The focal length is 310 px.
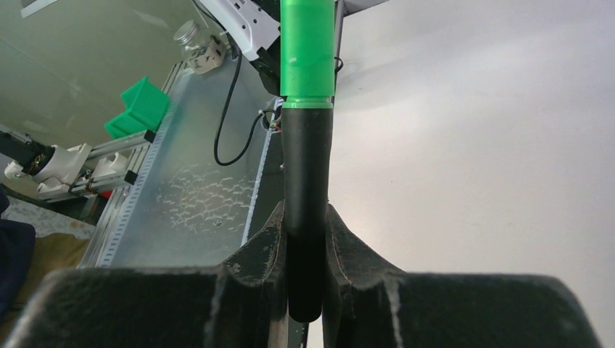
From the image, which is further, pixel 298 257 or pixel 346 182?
pixel 346 182

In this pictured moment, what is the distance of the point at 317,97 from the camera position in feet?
0.303

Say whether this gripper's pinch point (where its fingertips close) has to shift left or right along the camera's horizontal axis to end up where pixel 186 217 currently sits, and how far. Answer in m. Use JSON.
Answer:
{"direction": "left", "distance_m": 0.231}

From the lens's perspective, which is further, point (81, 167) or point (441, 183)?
point (81, 167)

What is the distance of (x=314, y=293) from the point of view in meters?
0.109

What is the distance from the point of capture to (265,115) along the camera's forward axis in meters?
0.630

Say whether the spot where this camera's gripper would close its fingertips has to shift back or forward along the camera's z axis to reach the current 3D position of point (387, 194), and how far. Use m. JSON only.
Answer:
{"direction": "forward", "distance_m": 0.272}

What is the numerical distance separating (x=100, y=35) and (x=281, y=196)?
1582 mm

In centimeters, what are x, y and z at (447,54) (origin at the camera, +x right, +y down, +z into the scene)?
(22.0, -19.2, 49.5)

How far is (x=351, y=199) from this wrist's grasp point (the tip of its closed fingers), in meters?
0.302

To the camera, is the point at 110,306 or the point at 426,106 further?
the point at 426,106

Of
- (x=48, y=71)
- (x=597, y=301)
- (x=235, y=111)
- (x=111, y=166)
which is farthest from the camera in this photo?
(x=48, y=71)

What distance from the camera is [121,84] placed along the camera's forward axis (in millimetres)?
1732

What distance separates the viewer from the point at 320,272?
0.107 m

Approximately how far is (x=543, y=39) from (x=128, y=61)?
71.81 inches

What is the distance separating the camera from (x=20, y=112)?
1745 millimetres

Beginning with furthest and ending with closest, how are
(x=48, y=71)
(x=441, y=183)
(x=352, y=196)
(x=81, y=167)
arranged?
(x=48, y=71) > (x=81, y=167) > (x=352, y=196) > (x=441, y=183)

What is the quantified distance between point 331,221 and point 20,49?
80.77 inches

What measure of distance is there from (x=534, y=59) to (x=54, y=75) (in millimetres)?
2069

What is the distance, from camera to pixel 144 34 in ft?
5.132

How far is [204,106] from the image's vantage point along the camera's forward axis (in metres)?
0.772

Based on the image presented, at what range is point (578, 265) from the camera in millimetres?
292

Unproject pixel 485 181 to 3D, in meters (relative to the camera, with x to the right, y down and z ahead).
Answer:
(0.209, 0.009, 0.369)

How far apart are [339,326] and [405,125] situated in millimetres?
438

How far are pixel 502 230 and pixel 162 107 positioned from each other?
831mm

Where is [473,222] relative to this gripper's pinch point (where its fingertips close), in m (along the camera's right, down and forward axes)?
(0.187, 0.039, 0.204)

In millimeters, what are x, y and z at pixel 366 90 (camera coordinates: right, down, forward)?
(98, -145, 540)
